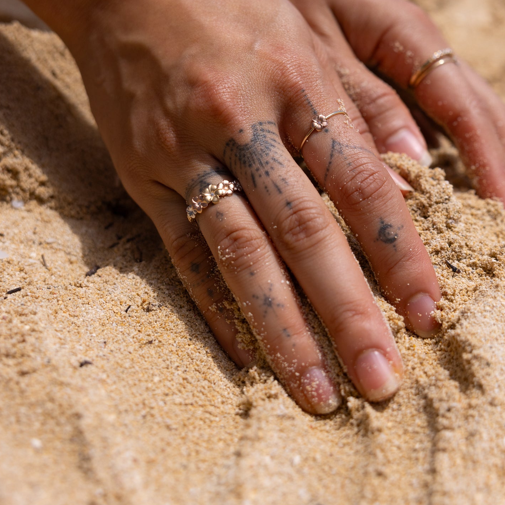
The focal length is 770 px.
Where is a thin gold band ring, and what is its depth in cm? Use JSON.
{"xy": [432, 65], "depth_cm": 27.8}
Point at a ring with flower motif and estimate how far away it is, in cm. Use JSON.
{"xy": [212, 197], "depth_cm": 22.2}
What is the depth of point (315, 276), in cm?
21.2
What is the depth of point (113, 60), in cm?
24.8
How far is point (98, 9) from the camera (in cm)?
25.1
